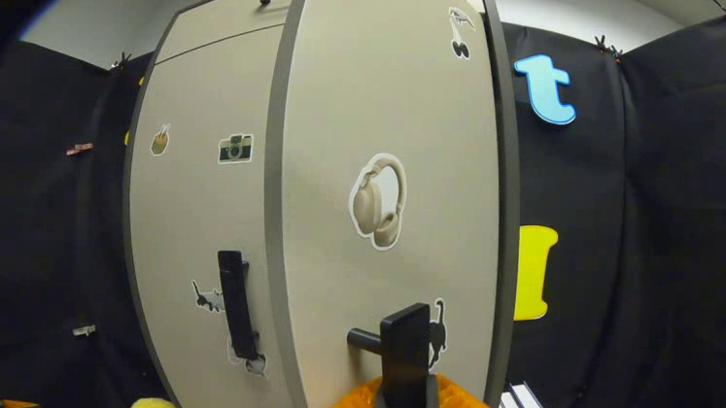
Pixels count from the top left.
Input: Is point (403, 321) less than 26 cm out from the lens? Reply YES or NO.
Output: YES
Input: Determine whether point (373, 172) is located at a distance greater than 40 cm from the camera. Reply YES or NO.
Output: NO
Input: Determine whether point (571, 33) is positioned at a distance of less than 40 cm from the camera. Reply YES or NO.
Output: NO
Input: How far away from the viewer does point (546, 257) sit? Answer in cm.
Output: 65.1 cm
